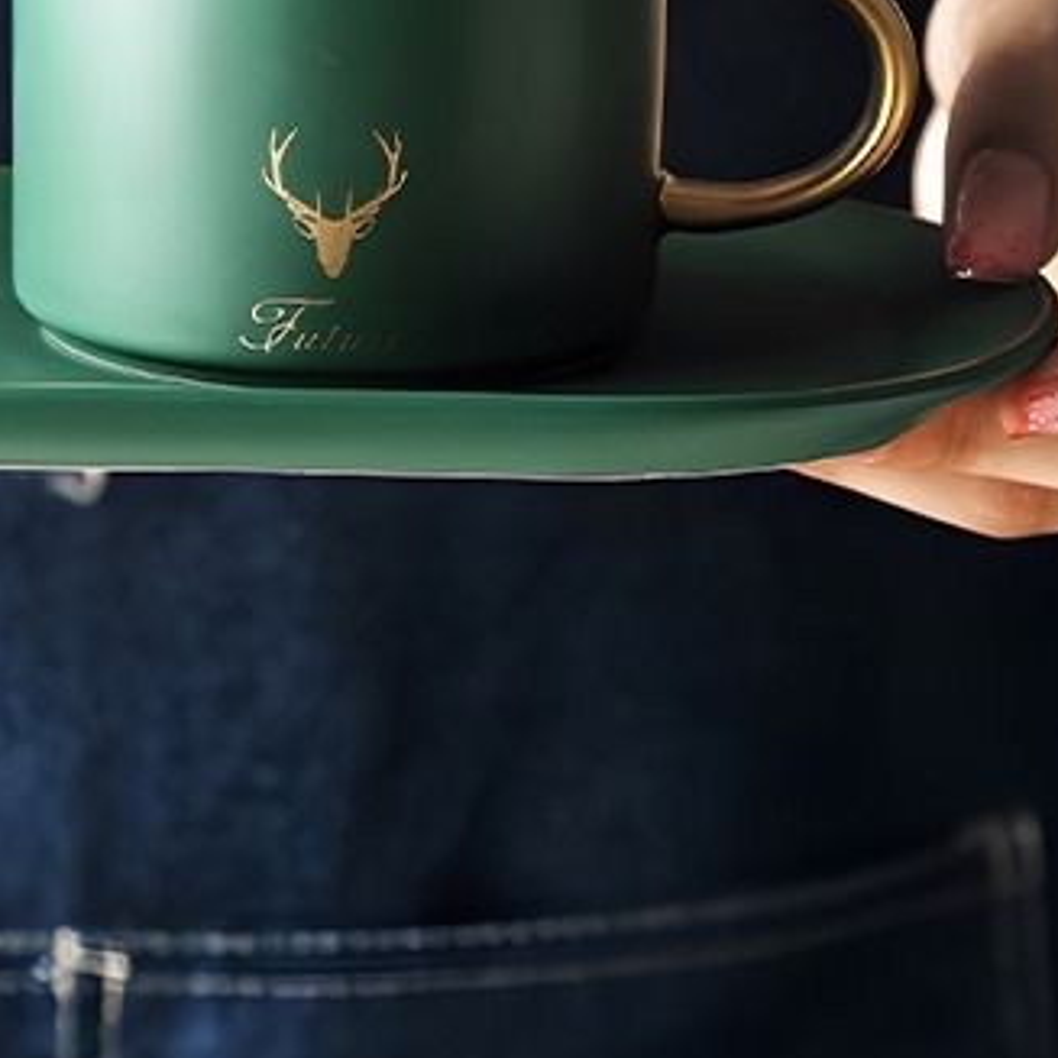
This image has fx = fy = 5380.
i need the depth for the green ceramic mug
Use millimeters. Number only.

702

What distance is the surface at (x=554, y=952) from the camera at, in millimeters? Number only.

900

How far apart are the surface at (x=525, y=92) and the green ceramic mug at (x=363, y=69) in real space, point to point, in millimeters? Number only.

22

Distance of the surface at (x=965, y=959) from the lens, in millimeters? Number only.

922

Please tell me the depth of the surface at (x=525, y=92) as seen from the camera. Use millimeters. Number only.

707

Give the depth of the surface at (x=425, y=438) relative to the camera. Use millimeters. Number only.

698

I want to know how far the surface at (x=425, y=438) is from the surface at (x=554, y=952). Use millimeters. Number only.

230

